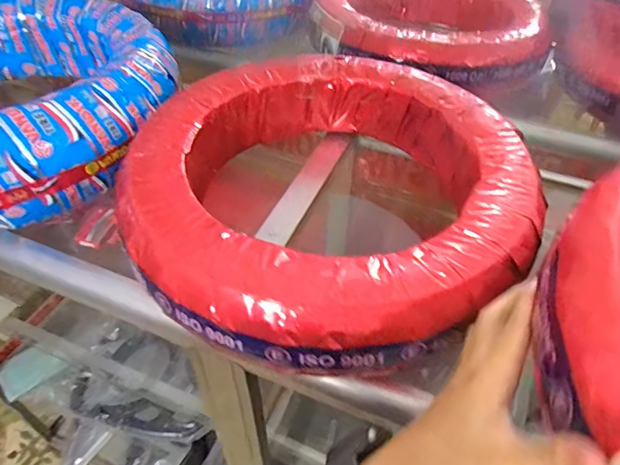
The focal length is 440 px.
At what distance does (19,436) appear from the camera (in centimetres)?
147.4

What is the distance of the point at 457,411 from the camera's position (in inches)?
10.03

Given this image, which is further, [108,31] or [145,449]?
[145,449]

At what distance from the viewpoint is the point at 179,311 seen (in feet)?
1.169

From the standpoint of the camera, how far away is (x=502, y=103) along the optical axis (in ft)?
2.271

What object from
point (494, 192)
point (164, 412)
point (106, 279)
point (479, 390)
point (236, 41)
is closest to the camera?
point (479, 390)

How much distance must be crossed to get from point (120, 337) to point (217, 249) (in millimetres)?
910

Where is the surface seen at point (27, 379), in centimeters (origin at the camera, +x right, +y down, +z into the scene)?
(-71.4, 36.9, 116.0)

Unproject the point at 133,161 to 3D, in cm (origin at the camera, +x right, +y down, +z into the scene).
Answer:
(-16.7, -6.8, 41.9)

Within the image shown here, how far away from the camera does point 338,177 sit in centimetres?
70.5

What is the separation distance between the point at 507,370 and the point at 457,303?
7.4 cm

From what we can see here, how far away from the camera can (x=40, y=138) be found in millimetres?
435

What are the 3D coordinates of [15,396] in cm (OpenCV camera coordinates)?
(-69.8, 38.6, 109.3)

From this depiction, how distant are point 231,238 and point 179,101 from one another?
224 millimetres

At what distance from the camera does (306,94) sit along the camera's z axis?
571mm

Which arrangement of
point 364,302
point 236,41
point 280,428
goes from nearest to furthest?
point 364,302
point 280,428
point 236,41

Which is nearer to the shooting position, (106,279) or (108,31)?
(106,279)

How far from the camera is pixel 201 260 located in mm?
343

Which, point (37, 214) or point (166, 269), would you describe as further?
point (37, 214)

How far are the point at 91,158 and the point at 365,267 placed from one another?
1.056ft

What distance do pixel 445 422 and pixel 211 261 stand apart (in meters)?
0.195

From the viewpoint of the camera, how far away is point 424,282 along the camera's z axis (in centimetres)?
33.1

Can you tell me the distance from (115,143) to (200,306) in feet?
0.826
